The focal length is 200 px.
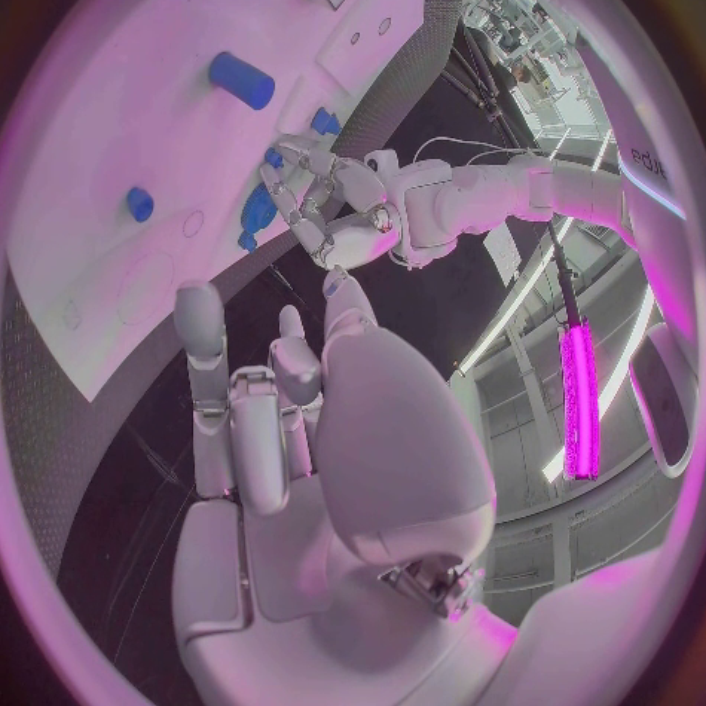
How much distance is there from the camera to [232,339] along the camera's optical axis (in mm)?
707

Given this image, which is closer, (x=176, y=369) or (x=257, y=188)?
(x=257, y=188)

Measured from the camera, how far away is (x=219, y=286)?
0.25 metres

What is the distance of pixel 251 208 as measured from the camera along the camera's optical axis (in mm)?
189

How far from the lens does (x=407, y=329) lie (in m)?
1.11

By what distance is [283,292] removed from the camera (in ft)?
2.99

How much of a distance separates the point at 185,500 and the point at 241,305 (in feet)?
2.12

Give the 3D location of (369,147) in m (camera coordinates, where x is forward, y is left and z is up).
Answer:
(0.441, -0.048, 0.452)

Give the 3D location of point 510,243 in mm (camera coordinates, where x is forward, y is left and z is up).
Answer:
(925, -957, 528)

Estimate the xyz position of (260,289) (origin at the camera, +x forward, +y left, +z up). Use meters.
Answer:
(0.833, 0.417, 0.232)

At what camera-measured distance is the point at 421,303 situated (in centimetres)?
106.7

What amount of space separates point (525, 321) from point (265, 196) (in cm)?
338.9

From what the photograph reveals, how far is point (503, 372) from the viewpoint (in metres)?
2.63

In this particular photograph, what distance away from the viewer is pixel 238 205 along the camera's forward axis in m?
0.18

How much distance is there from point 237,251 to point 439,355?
1.14 metres

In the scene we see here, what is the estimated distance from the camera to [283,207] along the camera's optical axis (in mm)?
184

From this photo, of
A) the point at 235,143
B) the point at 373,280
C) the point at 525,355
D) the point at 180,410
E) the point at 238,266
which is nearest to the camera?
the point at 235,143

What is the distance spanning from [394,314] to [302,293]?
1.649 feet

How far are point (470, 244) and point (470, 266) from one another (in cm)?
10.2

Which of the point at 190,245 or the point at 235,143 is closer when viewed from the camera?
the point at 235,143

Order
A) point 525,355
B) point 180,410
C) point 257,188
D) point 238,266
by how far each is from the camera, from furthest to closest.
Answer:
point 525,355, point 180,410, point 238,266, point 257,188

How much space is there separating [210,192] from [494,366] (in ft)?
11.69
